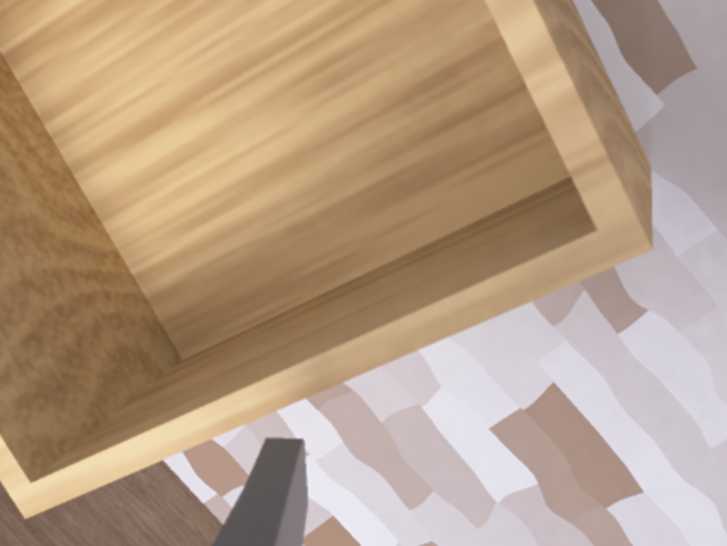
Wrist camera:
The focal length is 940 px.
The point at 344,15 has a depth from the camera of 195mm.
Of the two, the point at 430,108 and the point at 144,495, the one nearest the camera is the point at 430,108.
In this image, the depth of the bin at 219,151 is roughly 212mm.
Between the point at 305,341 and the point at 84,325, the one that lies farther from the camera is the point at 84,325.
From the look of it, the point at 371,109 is 200mm from the camera.
From the viewpoint of this photo, the point at 681,160 is 188mm away.
As the crow flies, the point at 430,108 to the bin at 219,151 is 50mm.
The segment joining the point at 681,160 and the point at 344,15 has a length of 75mm.
